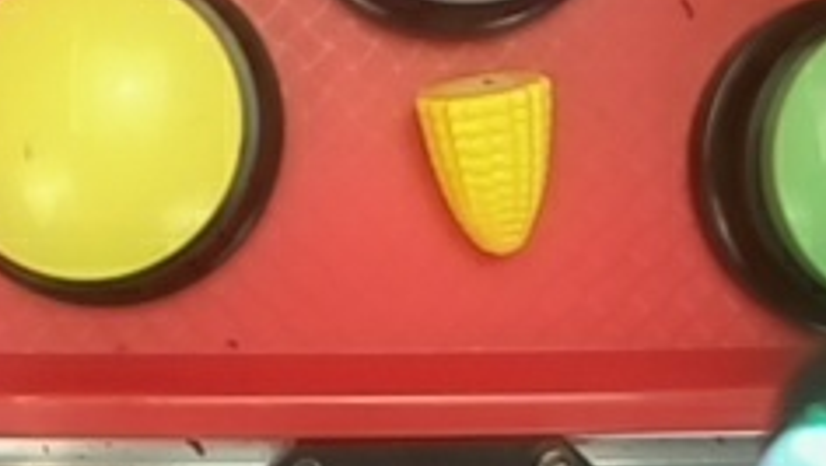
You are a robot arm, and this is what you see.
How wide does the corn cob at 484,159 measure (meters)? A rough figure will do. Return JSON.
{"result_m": 0.03}
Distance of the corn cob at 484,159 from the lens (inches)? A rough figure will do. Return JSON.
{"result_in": 11}
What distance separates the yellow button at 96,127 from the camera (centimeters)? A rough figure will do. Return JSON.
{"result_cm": 26}
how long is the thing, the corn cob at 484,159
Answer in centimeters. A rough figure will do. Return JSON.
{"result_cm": 4}
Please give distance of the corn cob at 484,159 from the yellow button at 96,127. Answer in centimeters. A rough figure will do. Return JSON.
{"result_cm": 9}
